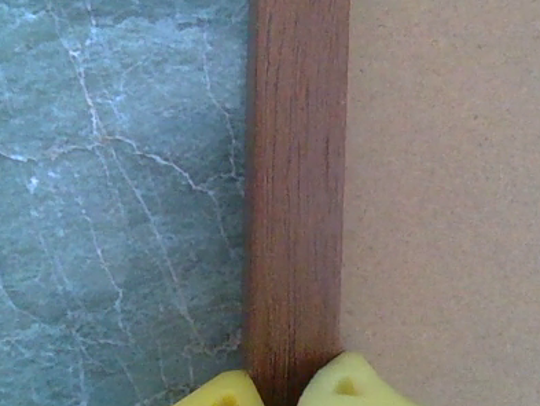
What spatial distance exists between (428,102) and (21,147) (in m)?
0.07

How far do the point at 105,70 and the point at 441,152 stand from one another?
0.07m

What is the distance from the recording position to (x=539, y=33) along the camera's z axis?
106mm

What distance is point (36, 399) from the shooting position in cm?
9.8

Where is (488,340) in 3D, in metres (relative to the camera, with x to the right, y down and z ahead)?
(0.044, 0.028, 0.109)

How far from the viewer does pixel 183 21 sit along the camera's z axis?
9.7 centimetres

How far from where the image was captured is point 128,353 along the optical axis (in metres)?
0.10

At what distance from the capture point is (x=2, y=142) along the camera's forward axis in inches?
3.72

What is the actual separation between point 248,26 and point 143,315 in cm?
5.6

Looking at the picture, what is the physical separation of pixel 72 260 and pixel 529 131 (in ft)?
0.30

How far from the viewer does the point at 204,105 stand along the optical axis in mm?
99

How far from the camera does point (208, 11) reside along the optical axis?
0.10 metres

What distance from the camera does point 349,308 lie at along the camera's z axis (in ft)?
0.34

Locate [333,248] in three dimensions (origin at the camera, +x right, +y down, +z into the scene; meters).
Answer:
(0.011, 0.008, 0.091)

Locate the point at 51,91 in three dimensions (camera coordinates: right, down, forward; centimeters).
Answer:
(-3.8, -2.0, 9.5)

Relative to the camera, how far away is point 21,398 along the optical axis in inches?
3.86

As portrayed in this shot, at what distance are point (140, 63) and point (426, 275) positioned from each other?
67 millimetres

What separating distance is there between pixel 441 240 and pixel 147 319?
58 millimetres
